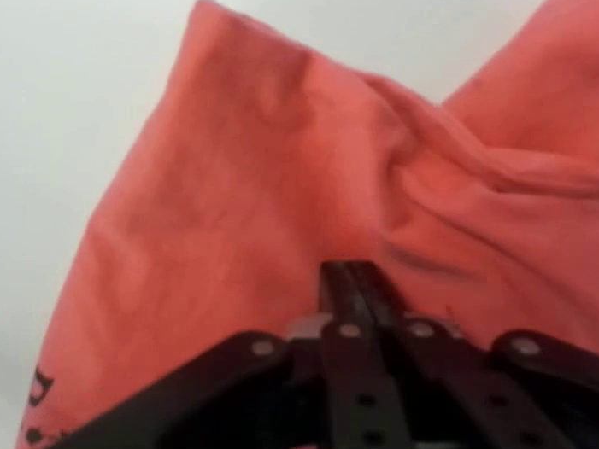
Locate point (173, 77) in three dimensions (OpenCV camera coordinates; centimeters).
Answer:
(-3.3, -3.8, 16.0)

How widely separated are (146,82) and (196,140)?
31mm

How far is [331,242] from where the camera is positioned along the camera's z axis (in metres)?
0.165

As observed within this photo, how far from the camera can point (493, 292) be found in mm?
157

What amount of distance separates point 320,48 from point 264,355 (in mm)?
95

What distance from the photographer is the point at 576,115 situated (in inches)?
6.16

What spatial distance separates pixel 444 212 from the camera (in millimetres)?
152

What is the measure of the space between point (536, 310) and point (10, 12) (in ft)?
0.533

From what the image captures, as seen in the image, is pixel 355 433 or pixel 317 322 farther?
pixel 317 322

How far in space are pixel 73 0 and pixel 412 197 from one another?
10.9 centimetres

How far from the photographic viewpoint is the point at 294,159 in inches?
6.47

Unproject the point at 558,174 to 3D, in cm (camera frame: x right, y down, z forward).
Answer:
(5.8, -1.1, 15.0)

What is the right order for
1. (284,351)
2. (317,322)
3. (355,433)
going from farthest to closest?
(317,322) → (284,351) → (355,433)

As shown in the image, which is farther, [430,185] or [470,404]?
[430,185]

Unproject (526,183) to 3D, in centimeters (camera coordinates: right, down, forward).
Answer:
(5.2, -0.9, 15.0)

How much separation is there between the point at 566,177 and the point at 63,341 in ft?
0.438

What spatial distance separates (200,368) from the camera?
0.112m

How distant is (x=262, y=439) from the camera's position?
0.403ft

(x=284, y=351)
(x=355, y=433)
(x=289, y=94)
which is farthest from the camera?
(x=289, y=94)

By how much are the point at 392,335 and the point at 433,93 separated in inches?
3.10

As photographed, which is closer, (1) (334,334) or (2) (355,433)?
(2) (355,433)

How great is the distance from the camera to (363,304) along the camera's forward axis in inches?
5.64

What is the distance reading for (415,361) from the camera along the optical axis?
11.9cm
